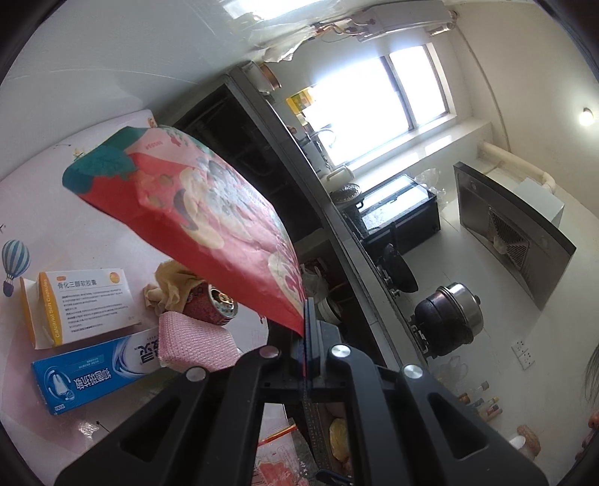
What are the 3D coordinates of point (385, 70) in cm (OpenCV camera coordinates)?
(74.5, -157.2, 141.7)

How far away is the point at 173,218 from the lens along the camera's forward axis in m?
0.063

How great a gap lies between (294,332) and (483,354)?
4.299 ft

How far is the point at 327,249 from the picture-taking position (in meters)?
1.268

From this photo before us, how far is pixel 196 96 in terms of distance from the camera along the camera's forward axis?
866 millimetres

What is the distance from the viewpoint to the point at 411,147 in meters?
1.765

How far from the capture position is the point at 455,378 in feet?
2.523

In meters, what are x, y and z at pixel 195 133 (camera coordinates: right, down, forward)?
(-0.732, -0.833, 1.341)

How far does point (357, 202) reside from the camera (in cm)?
166.1

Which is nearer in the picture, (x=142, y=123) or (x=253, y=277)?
(x=253, y=277)

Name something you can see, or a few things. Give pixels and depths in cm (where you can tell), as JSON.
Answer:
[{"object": "white medicine box", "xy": [89, 303]}, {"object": "blue toothpaste box", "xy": [89, 374]}, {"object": "pot", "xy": [449, 321], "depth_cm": 72.8}, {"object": "red paper bag", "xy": [195, 209], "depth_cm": 7.5}]

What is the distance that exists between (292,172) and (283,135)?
21.9 centimetres

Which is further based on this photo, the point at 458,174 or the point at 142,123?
the point at 458,174

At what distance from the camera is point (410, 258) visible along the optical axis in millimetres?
1460

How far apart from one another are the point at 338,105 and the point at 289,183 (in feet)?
2.754

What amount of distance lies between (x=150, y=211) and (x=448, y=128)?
252.9 cm

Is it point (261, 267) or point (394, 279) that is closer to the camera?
point (261, 267)

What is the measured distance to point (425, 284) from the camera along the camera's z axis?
1.297 meters
